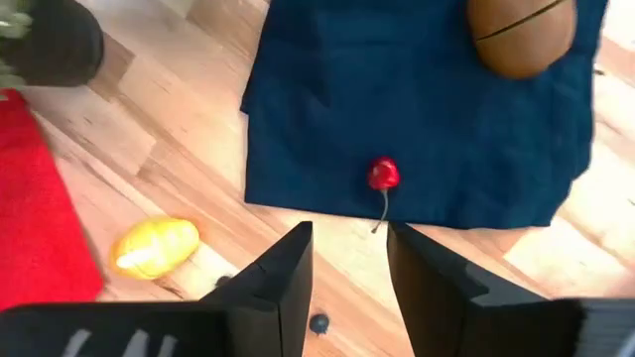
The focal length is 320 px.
Right or left — which way should the gripper go to back away from the navy cloth at (373, 85)? -> left
Which sideways direction should the gripper take to line up with the small red stemmed cherry? -> right
with the navy cloth at (373, 85) as reference, is the small red stemmed cherry up or down in the image -> down
